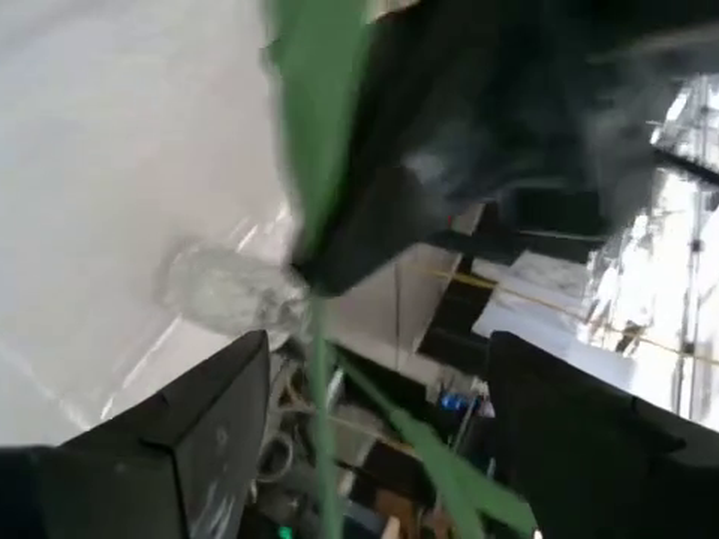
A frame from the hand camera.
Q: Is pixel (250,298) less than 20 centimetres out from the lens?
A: No
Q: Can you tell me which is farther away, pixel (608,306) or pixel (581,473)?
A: Pixel (608,306)
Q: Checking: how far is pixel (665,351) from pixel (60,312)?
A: About 460.5 centimetres
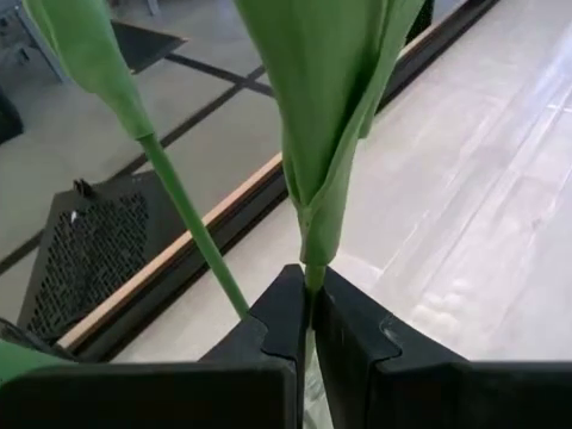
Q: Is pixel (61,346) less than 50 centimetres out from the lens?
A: Yes
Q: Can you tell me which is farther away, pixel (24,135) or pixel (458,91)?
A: Pixel (24,135)
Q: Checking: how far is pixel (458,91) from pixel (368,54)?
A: About 37.0 centimetres
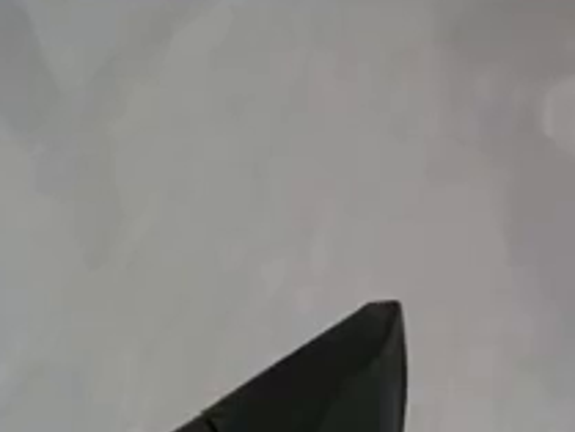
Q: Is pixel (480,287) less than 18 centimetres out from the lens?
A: No
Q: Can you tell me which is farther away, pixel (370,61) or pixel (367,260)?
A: Pixel (370,61)
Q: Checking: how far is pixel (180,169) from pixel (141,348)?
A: About 7.5 centimetres
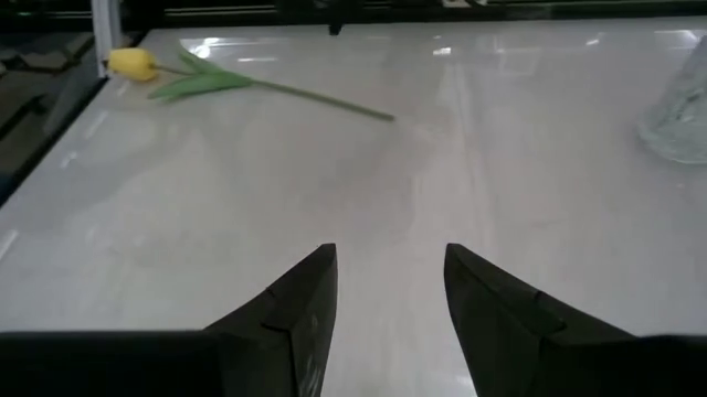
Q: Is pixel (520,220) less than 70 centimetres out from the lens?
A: Yes
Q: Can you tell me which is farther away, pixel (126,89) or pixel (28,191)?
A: Pixel (126,89)
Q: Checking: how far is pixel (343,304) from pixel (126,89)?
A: About 37.1 centimetres
